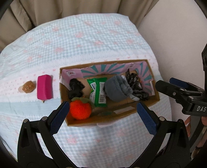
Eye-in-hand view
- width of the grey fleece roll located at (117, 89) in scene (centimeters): 9
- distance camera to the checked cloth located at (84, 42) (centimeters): 42
